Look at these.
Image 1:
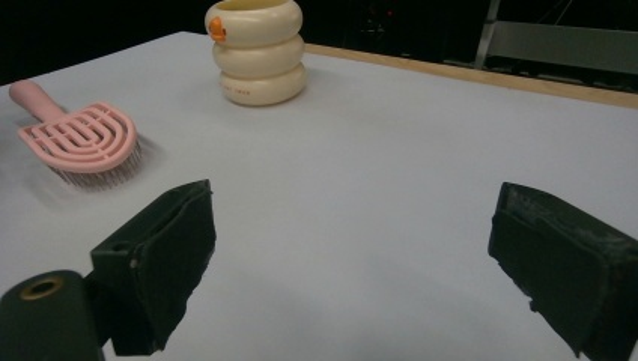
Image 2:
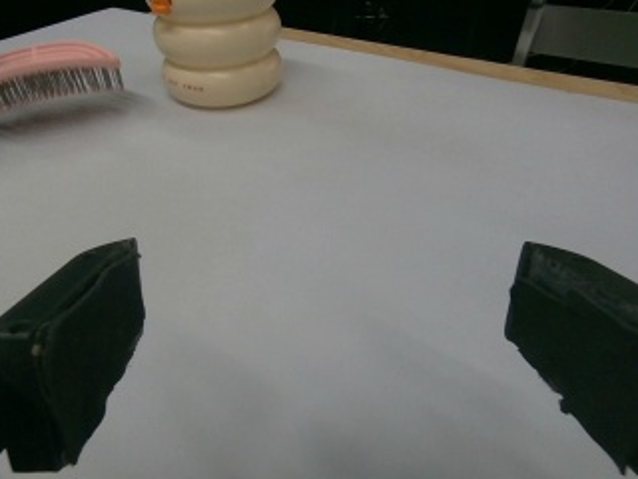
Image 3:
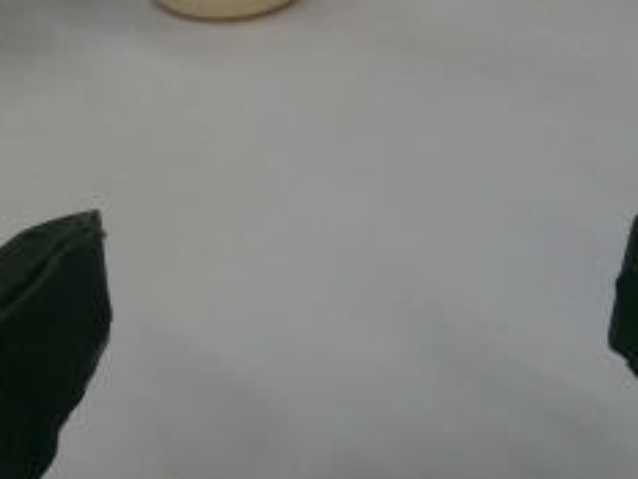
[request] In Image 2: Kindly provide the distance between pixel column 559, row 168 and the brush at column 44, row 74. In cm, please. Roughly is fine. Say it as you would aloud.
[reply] thirty-six centimetres
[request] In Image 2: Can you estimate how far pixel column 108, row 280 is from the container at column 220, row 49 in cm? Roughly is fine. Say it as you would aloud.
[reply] twenty-eight centimetres
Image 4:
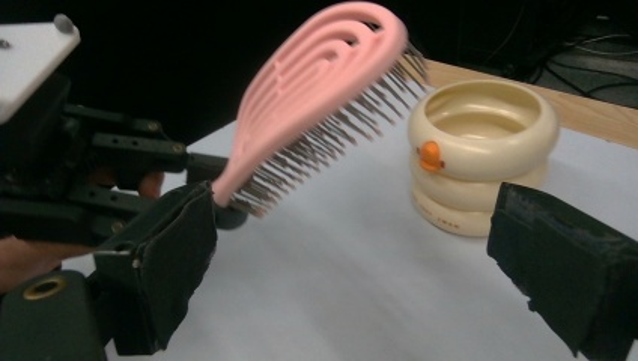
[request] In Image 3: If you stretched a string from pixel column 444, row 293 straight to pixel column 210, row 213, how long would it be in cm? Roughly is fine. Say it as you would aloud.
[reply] nine centimetres
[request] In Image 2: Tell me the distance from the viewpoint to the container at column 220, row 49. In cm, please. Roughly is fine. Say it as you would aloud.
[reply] thirty-one centimetres
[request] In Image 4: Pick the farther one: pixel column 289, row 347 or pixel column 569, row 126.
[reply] pixel column 569, row 126
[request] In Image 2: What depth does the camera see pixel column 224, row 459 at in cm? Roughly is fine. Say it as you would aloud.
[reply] fourteen centimetres
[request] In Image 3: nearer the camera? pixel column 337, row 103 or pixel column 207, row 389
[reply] pixel column 207, row 389
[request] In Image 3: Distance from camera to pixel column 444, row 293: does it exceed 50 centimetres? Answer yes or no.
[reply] no
